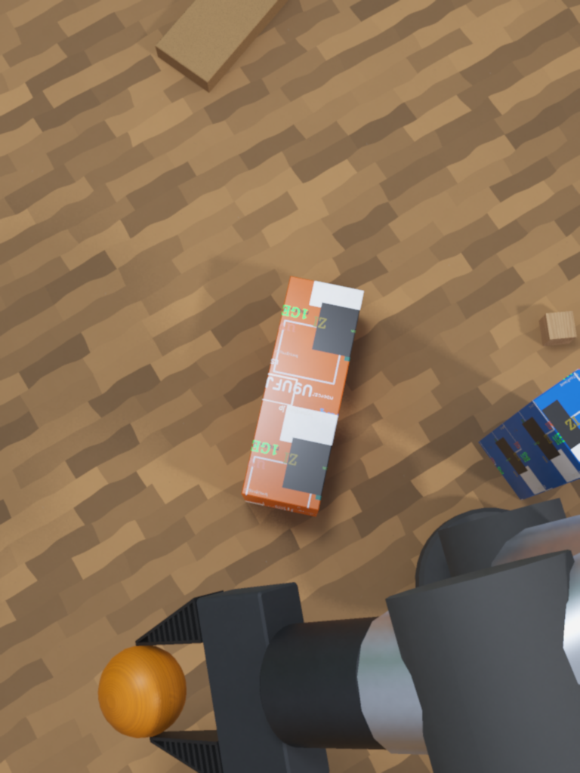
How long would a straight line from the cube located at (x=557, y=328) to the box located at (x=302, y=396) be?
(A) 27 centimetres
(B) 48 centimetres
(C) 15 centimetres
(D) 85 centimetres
A

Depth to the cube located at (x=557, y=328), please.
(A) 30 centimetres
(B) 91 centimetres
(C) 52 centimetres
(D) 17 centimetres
B

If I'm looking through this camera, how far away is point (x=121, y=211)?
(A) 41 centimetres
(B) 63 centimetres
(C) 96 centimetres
C

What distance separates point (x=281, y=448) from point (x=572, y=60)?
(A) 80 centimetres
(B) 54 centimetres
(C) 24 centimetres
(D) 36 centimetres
B

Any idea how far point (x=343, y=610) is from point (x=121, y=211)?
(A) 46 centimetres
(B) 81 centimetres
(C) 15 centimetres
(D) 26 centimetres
A

